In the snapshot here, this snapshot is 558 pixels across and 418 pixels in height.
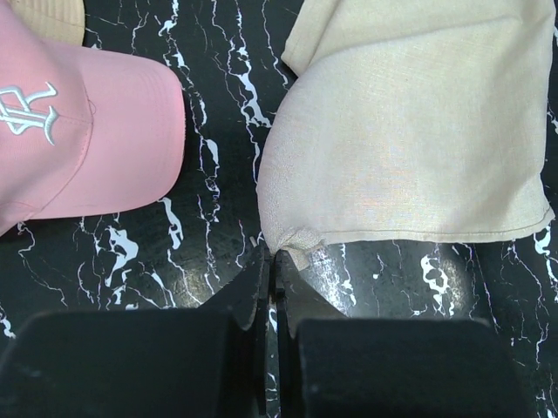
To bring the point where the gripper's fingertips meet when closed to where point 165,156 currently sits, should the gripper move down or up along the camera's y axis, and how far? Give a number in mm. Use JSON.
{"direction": "up", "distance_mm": 70}

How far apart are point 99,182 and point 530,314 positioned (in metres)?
0.453

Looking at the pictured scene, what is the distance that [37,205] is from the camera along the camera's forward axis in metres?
0.293

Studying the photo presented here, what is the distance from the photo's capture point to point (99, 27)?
1.130 ft

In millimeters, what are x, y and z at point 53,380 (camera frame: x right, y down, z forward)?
(-20, 15, 30)

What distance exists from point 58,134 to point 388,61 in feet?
0.970

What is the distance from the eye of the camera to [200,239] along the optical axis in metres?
0.338

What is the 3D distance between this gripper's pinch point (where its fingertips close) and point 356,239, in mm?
188

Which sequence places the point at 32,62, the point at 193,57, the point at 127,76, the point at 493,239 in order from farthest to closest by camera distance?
1. the point at 193,57
2. the point at 493,239
3. the point at 127,76
4. the point at 32,62

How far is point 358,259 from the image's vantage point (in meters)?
0.349

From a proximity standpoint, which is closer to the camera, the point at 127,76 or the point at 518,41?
the point at 127,76

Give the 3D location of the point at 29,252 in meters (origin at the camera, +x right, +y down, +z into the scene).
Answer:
(-0.243, 0.039, 0.325)

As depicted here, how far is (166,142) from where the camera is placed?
304mm

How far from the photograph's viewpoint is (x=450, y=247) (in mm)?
357

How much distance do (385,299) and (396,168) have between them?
133 mm

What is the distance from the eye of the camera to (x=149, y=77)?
306 millimetres

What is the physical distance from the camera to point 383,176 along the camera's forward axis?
33.1cm

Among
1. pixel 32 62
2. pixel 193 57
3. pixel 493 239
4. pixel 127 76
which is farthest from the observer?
pixel 193 57

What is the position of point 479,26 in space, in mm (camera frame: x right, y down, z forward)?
(206, -193, 348)

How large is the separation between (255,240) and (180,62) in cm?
20.0

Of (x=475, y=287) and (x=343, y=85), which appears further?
(x=475, y=287)

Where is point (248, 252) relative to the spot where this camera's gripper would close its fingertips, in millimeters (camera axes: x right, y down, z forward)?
(-29, 21, 192)

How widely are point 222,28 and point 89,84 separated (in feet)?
0.489

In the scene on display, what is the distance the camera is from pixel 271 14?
359mm

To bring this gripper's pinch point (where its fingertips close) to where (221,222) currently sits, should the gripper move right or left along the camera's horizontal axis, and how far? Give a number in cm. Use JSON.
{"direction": "left", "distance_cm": 5.7}

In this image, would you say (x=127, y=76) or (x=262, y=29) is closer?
(x=127, y=76)

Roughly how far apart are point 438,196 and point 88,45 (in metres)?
0.387
